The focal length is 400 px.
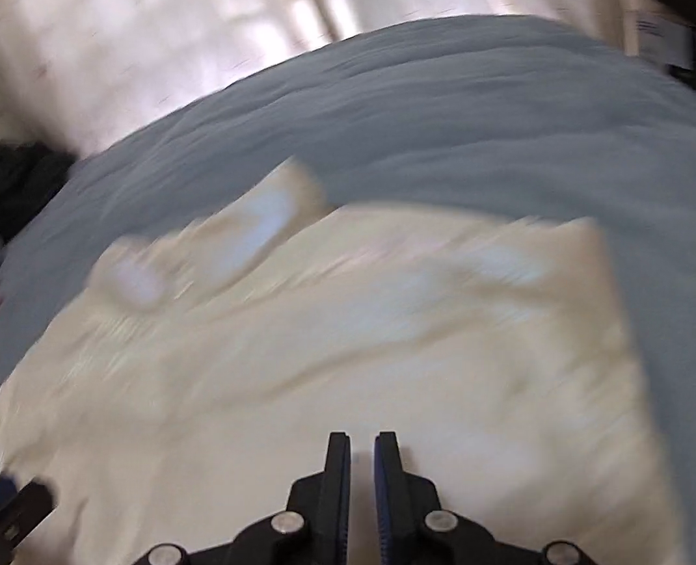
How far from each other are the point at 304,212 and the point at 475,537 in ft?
0.832

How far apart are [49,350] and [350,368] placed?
12.10 inches

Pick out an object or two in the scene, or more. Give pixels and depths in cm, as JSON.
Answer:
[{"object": "jacket", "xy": [359, 347], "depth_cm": 19.1}]

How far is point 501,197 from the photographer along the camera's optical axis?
30.5cm

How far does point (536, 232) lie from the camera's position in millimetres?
207

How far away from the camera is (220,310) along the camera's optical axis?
0.259 meters

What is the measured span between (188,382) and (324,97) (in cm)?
51.8

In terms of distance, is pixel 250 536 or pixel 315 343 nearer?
pixel 250 536

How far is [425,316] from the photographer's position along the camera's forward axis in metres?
0.192

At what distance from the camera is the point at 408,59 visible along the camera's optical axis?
2.087ft

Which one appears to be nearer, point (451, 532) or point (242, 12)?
point (451, 532)

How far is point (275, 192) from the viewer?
0.295 meters

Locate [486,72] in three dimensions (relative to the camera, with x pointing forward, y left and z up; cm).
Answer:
(50.6, -19.6, 31.6)

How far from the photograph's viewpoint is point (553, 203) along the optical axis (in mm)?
281

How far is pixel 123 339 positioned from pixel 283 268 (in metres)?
0.142

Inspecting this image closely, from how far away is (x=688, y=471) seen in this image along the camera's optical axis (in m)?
0.122

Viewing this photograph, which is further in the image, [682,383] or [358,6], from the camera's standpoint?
[358,6]

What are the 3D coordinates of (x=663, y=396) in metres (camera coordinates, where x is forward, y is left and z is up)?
(0.154, -0.164, -0.053)
